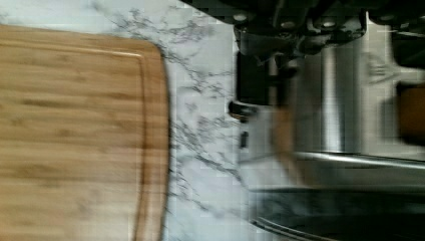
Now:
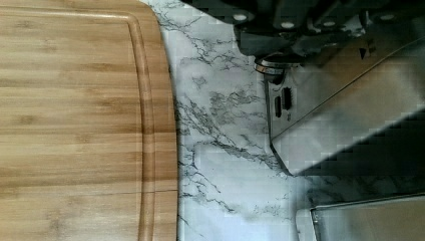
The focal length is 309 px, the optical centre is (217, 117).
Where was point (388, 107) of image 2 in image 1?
[284, 177]
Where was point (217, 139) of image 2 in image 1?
[200, 154]
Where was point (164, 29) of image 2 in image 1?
[168, 61]
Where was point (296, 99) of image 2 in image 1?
[250, 143]
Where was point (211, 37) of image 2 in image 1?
[205, 70]
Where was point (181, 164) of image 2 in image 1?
[171, 171]
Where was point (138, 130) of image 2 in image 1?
[140, 146]
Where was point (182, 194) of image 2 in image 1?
[170, 193]
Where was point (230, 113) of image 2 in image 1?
[212, 135]
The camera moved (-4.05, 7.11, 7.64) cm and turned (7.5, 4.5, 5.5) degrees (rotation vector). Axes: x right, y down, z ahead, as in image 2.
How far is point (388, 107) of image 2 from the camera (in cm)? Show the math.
In image 1: (284, 177)
Lens distortion: small
With the camera's turn undone = (284, 177) rotated by (-7.5, -4.5, -5.5) degrees = (268, 213)
Parallax in x = 268 - 388 = -120 px
Pixels from centre = 268 - 217 = 51 px
Depth = (focal length × move right - pixels from centre × move ahead) / parallax = (309 × (-4.05) - 51 × 7.64) / (-120) = (-1251.45 - 389.64) / (-120) = -1641.09 / (-120) = 13.7 cm
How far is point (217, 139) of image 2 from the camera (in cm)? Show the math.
In image 1: (200, 154)
Lens distortion: small
With the camera's turn undone = (200, 154) rotated by (-7.5, -4.5, -5.5) degrees = (181, 199)
Parallax in y = 199 - 139 = 60 px
Pixels from centre = 199 - 117 = 82 px
Depth = (focal length × move down - pixels from centre × move ahead) / parallax = (309 × 7.11 - 82 × 7.64) / 60 = (2196.99 - 626.48) / 60 = 1570.51 / 60 = 26.2 cm
